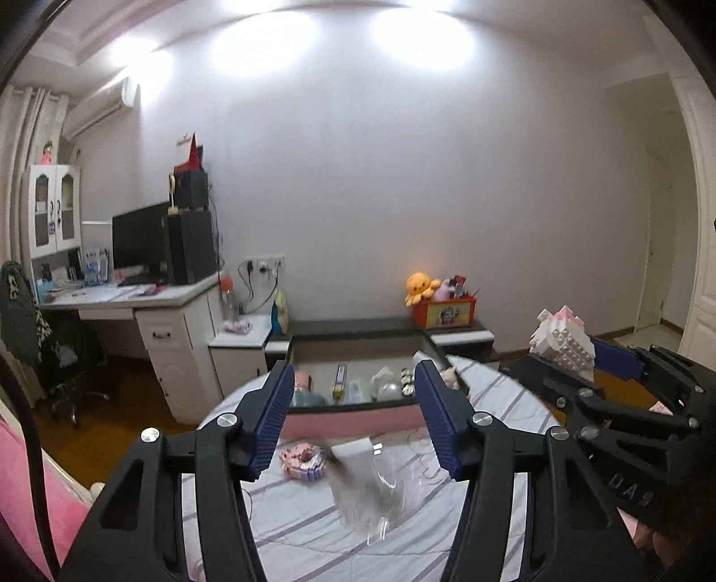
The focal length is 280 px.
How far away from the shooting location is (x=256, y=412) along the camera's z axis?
0.264 ft

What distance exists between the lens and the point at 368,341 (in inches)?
22.05

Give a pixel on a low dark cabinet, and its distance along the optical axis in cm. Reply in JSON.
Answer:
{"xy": [461, 334], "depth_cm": 134.2}

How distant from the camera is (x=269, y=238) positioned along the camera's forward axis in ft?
4.802

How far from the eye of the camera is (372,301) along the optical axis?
1.586 m

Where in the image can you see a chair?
(27, 323)

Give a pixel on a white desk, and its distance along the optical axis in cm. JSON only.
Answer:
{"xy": [134, 295], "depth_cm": 105.7}

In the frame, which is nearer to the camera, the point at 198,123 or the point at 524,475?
the point at 524,475

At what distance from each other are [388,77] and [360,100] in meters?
0.251

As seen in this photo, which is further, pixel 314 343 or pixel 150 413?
pixel 150 413

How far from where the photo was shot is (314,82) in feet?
4.049

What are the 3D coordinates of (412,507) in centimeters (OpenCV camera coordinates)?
(6.7, 23.0, 22.8)

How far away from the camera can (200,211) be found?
1.221 meters

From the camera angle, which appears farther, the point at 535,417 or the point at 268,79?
the point at 268,79

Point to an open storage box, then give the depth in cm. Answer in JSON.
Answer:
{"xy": [353, 384], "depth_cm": 41.7}

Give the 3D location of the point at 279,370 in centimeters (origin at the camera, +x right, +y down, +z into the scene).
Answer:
(-3.0, 3.2, 10.9)

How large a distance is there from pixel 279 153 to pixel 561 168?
1901 millimetres

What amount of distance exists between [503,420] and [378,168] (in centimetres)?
137.1

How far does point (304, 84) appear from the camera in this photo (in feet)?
4.058

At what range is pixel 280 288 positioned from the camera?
5.061ft

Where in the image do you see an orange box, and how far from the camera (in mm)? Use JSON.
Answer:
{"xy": [442, 310], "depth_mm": 1393}

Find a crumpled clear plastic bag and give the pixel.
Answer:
(371, 488)

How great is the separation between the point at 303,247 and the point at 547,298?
1718 mm
